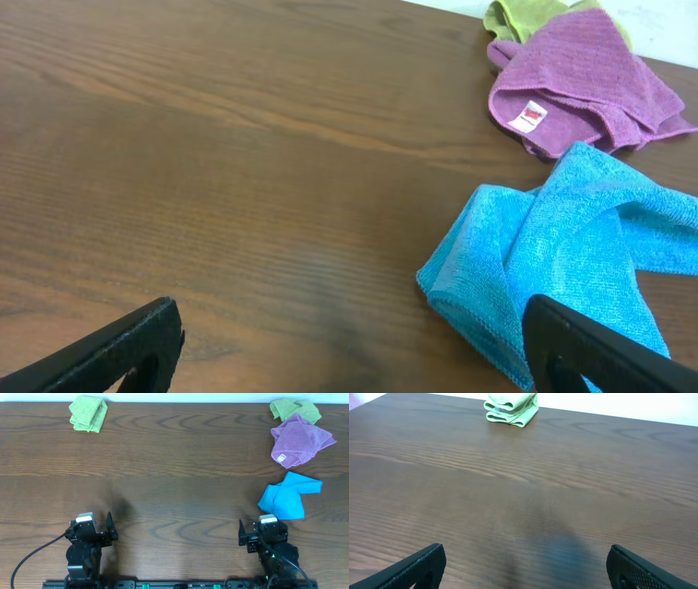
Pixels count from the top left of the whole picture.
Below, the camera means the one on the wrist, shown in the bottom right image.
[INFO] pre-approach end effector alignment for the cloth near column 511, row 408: Left by 3.3 cm, up by 6.4 cm
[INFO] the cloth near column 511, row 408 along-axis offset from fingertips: 41.0 cm
